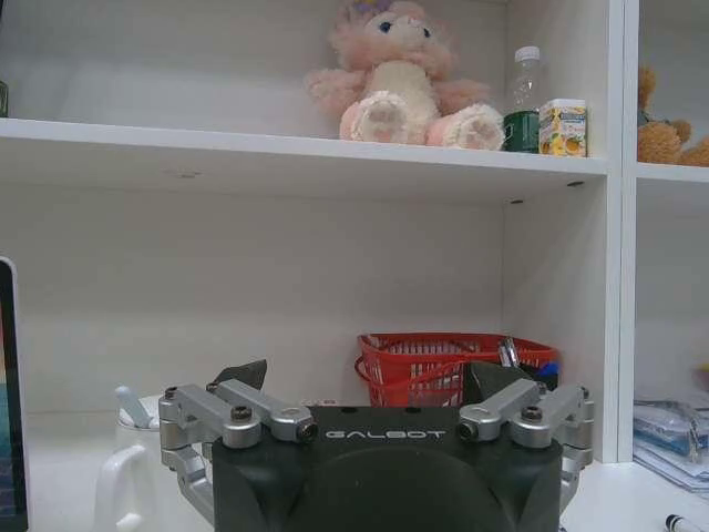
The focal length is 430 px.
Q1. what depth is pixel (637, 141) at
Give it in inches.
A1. 20.6 inches

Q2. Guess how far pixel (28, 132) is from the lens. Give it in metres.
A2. 0.398 metres

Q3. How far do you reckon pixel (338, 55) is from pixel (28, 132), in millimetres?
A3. 401 millimetres

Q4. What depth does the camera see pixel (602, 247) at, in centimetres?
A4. 49.9 centimetres

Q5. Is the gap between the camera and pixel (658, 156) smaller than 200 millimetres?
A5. no

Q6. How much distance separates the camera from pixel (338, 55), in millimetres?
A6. 620 millimetres

